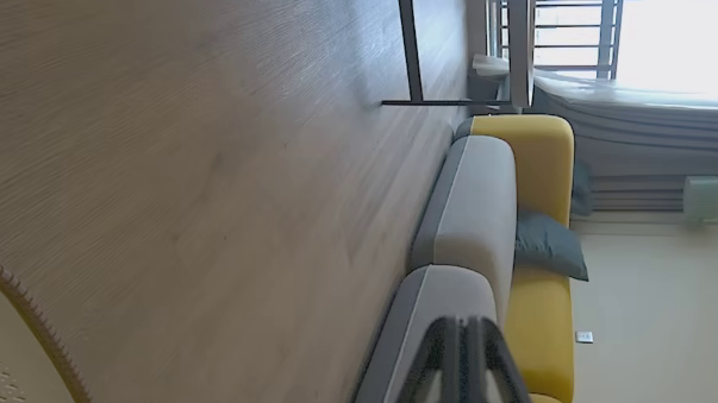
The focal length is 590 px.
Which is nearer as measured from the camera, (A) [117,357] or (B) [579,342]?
(A) [117,357]

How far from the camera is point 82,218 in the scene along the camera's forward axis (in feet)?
2.335

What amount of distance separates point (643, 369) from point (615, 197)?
4.998 ft

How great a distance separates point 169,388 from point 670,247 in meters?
3.259

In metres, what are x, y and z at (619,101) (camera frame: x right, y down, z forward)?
(1.584, -0.630, 3.423)

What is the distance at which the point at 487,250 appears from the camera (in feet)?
6.624

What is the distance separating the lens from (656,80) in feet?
11.394

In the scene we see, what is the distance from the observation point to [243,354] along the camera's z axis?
1.023 meters

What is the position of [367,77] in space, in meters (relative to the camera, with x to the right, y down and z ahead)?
(0.027, -0.340, 1.678)

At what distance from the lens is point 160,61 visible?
0.851m

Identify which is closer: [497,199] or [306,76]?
[306,76]

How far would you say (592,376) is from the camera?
2.482m

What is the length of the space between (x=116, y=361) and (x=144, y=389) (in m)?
0.068

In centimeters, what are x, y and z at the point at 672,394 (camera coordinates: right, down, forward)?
(136.6, 84.8, 230.3)

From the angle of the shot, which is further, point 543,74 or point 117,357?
point 543,74

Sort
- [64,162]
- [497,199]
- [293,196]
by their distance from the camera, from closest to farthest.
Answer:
[64,162] < [293,196] < [497,199]

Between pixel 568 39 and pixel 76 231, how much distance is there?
3.443m

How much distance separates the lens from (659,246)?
3.307 m

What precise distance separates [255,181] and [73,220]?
407 mm

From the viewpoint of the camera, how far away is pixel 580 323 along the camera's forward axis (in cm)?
280.8

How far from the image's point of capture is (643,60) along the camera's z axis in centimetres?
345.1

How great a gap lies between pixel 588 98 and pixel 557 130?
79.9 cm

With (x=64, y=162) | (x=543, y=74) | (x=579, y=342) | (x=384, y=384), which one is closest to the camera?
(x=64, y=162)
